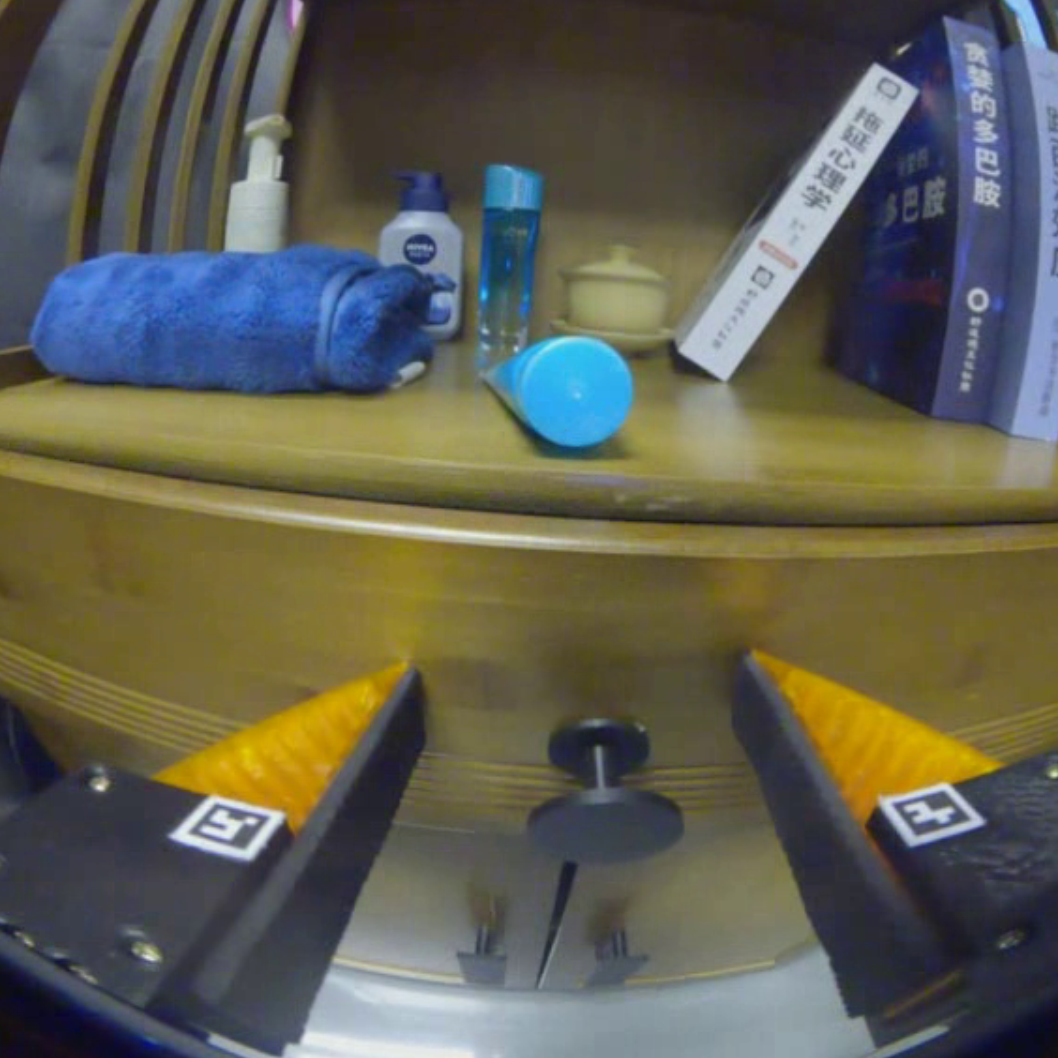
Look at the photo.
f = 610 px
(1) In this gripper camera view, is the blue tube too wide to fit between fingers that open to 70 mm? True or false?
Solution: False.
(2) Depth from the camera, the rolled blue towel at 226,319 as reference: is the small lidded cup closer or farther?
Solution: Farther.
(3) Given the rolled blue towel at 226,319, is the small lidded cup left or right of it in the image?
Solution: Right.
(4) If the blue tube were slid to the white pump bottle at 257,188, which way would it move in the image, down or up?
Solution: Up.
